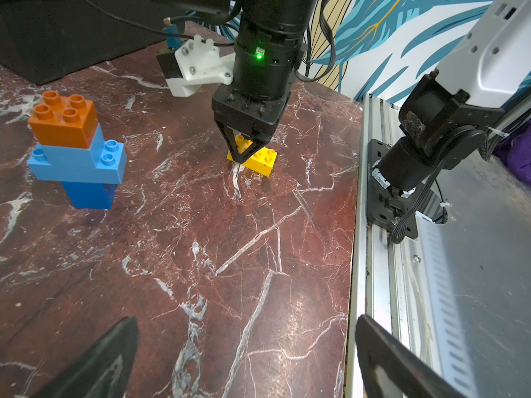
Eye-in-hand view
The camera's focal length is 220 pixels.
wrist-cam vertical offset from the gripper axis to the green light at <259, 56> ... 0.102 m up
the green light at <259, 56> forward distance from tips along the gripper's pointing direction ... 0.157 m
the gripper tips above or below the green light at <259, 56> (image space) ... below
